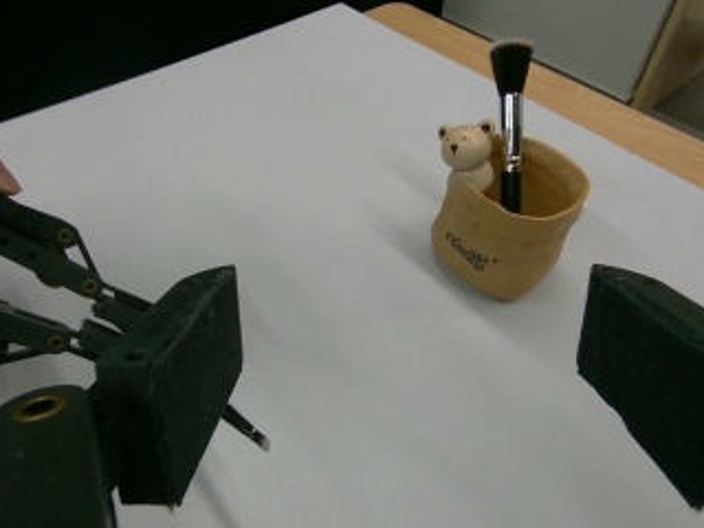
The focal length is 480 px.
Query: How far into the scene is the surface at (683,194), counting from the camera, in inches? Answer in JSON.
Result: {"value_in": 14.4}
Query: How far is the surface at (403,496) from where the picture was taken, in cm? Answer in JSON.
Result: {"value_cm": 23.6}
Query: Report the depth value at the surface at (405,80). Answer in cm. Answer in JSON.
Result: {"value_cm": 48.5}
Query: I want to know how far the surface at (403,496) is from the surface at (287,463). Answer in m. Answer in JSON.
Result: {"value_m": 0.062}
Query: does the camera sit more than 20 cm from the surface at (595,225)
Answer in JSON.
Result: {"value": true}
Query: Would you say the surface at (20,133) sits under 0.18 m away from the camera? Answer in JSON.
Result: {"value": false}
